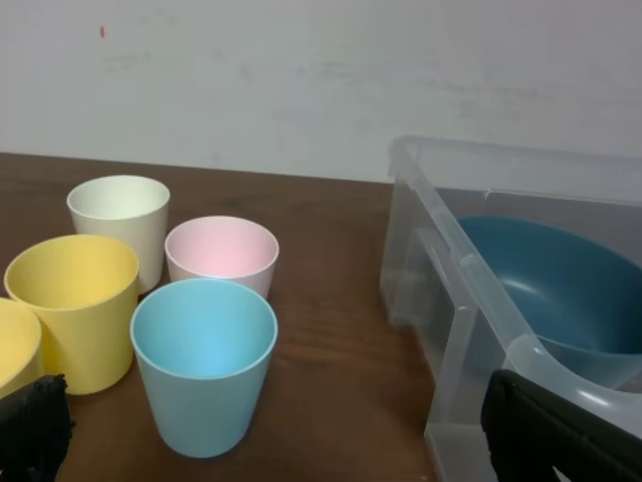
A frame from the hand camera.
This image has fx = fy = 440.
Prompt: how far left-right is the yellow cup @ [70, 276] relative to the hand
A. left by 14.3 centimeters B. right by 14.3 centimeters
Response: A.

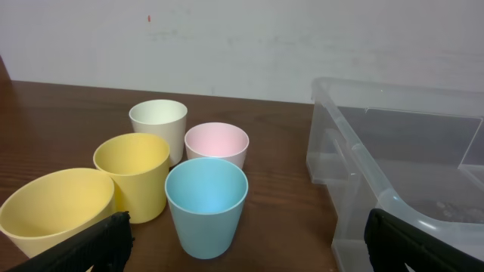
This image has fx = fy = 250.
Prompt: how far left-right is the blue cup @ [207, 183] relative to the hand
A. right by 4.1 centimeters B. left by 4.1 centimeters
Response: B.

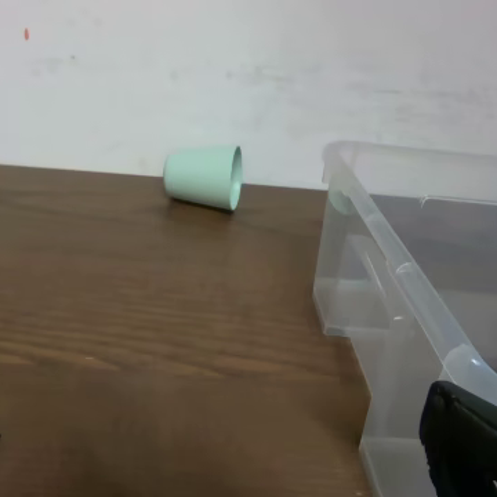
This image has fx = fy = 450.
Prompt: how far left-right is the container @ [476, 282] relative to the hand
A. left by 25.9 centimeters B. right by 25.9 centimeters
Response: B.

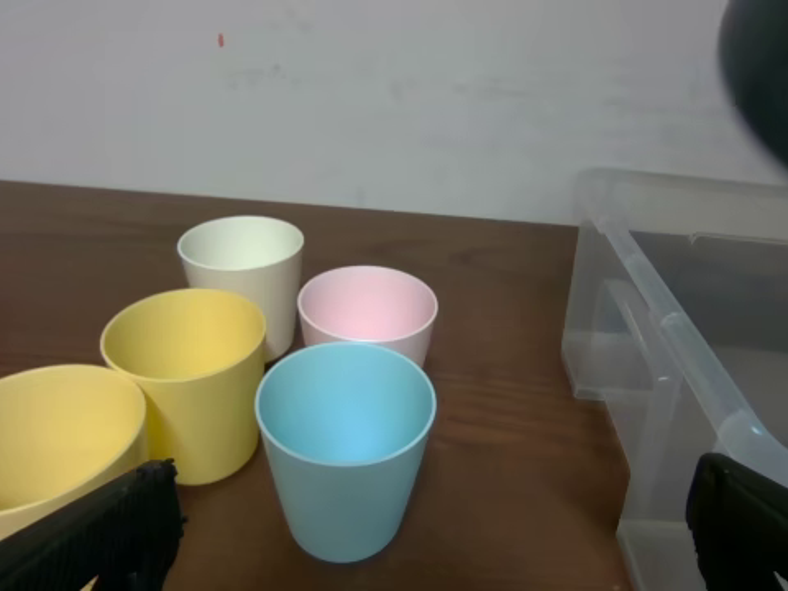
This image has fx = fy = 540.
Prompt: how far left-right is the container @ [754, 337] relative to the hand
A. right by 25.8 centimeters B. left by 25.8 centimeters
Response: A.

